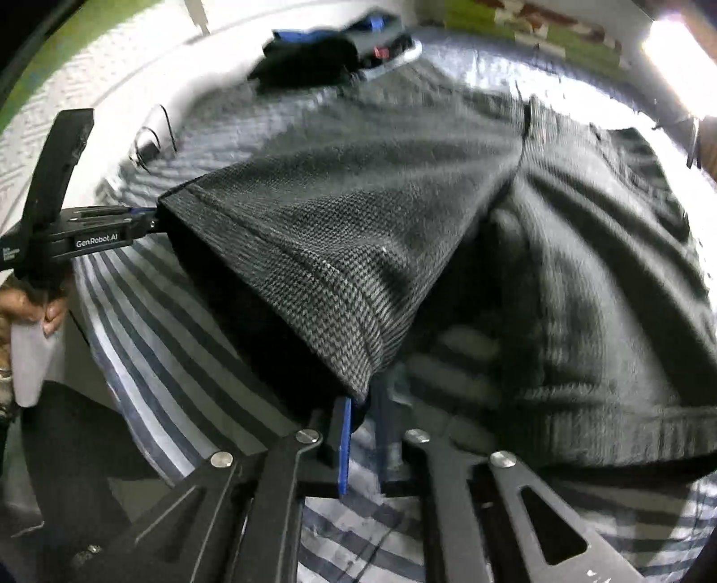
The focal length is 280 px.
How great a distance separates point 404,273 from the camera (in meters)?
0.110

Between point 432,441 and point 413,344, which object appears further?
point 413,344

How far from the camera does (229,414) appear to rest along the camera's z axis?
5.52 inches

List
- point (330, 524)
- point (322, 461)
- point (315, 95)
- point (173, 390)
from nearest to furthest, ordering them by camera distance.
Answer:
point (322, 461) → point (330, 524) → point (173, 390) → point (315, 95)

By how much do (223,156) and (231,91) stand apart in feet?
1.241

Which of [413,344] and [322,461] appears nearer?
[322,461]

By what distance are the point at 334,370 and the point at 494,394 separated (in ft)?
0.262

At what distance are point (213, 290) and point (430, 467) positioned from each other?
171 mm

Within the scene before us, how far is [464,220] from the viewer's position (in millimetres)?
131

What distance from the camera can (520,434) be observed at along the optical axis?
0.328 feet

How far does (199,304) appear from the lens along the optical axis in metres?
0.178

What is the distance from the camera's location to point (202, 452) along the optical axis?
5.13 inches

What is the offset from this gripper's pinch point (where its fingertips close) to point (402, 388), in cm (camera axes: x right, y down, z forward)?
(1.8, 0.4, 0.1)

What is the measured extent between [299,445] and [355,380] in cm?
3.3

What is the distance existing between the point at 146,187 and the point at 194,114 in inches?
11.21

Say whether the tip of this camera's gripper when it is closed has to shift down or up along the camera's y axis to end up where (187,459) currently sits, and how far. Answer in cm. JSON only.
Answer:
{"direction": "down", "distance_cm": 5.8}

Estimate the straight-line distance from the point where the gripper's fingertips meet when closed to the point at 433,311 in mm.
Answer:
50

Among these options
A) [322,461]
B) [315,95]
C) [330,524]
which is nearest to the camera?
[322,461]

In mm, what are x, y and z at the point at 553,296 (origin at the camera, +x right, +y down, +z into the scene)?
(87, -4, 107)

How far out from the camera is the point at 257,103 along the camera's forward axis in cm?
36.1

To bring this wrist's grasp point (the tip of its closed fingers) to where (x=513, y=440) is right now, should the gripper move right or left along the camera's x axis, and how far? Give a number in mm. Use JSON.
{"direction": "right", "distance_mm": 67}

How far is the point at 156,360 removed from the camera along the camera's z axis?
164mm

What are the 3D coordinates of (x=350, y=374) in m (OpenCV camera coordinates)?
(-0.004, 0.024, 0.096)

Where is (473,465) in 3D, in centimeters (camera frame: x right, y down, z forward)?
(3.0, 4.3, 6.2)

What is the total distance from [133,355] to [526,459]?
0.882 feet

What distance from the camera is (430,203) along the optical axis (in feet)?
0.433

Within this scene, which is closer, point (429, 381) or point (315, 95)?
point (429, 381)
